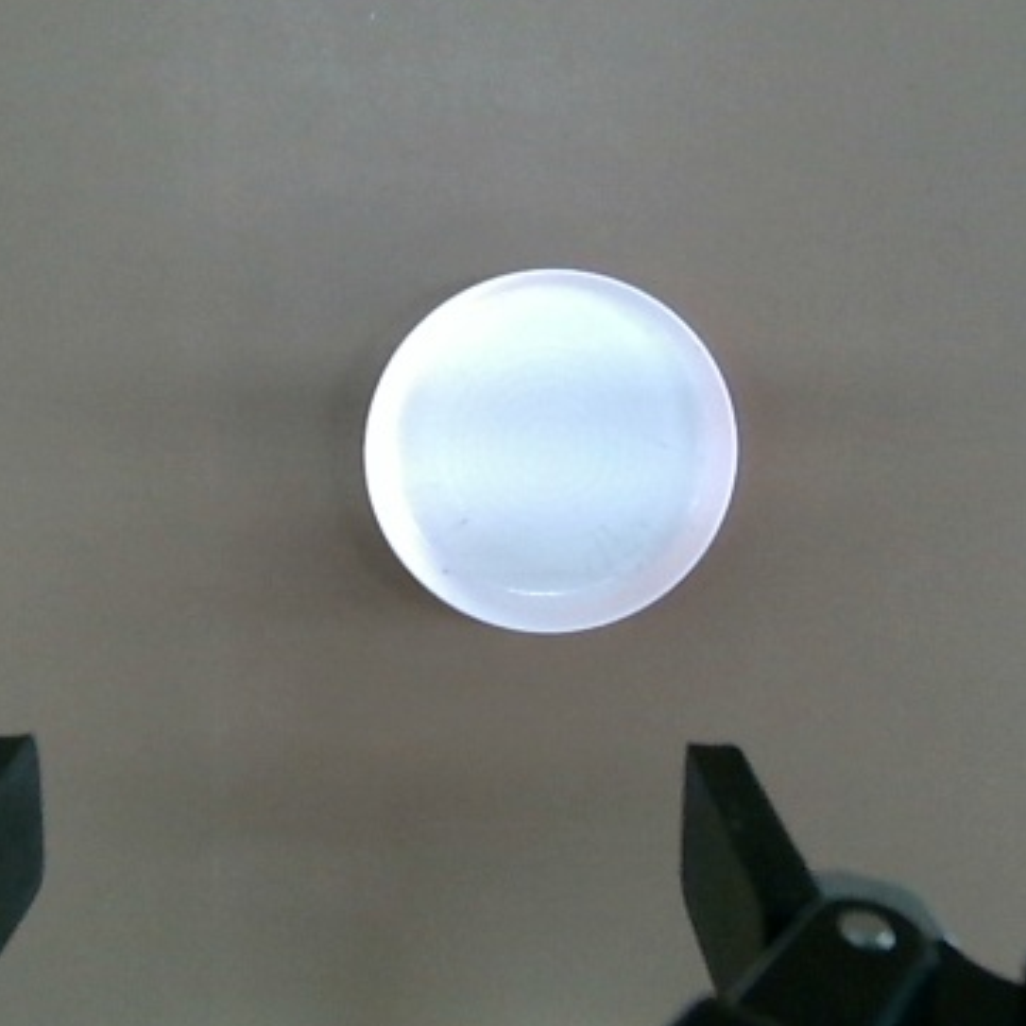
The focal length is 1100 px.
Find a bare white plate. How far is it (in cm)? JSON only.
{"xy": [554, 429], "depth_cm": 55.8}
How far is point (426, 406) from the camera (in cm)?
55.5
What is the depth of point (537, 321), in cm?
54.8
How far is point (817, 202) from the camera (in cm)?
54.7
